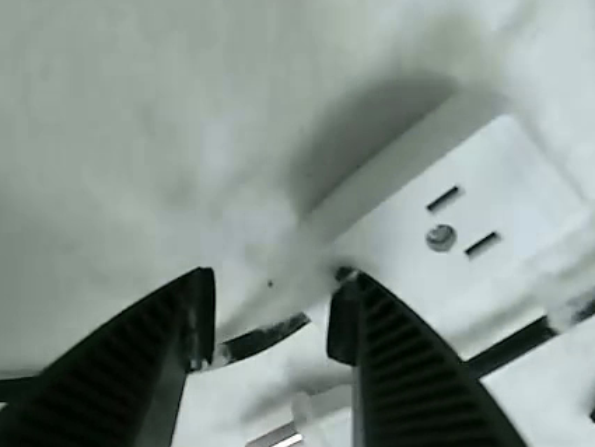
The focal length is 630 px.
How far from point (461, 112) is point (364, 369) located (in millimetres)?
56

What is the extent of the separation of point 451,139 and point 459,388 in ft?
0.163

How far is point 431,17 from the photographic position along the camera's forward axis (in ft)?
0.413

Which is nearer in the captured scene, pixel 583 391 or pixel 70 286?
pixel 70 286

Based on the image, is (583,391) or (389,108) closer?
(389,108)

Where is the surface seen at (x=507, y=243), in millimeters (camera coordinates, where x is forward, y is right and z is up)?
(132, 42, -4)

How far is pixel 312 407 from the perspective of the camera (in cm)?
15.3

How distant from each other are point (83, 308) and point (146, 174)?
0.116 feet

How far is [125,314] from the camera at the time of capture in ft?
0.370

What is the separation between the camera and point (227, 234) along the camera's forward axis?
0.452 ft

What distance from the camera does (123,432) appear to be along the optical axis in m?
0.088

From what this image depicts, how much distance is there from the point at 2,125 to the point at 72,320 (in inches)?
1.82

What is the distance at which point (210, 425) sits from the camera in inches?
6.13

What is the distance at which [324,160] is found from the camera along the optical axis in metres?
0.134

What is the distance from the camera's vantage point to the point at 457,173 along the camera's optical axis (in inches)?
4.95

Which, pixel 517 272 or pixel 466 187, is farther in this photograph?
pixel 517 272

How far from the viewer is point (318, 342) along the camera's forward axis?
150 millimetres

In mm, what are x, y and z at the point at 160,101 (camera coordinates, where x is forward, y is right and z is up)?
(126, -28, 25)

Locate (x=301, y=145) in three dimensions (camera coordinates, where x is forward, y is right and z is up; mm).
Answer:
(132, 1, 16)

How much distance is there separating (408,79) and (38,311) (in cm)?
9.5
